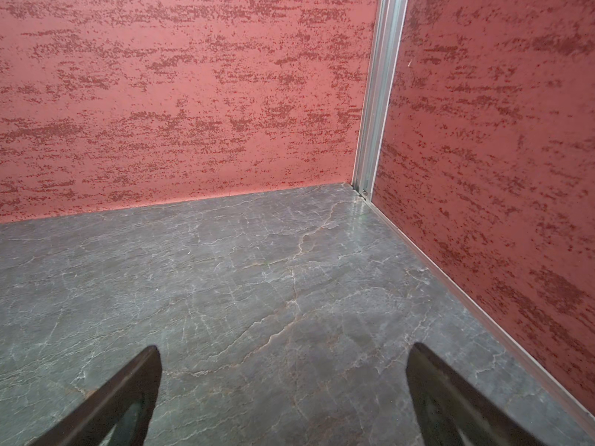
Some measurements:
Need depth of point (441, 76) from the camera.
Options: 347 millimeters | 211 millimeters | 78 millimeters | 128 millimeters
347 millimeters
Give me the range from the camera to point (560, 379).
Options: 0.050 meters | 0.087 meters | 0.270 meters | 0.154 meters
0.270 meters
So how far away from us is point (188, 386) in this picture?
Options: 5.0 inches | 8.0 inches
8.0 inches
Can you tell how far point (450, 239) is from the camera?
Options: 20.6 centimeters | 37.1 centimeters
37.1 centimeters
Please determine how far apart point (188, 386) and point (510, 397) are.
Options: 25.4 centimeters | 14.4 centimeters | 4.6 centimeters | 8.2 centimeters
25.4 centimeters
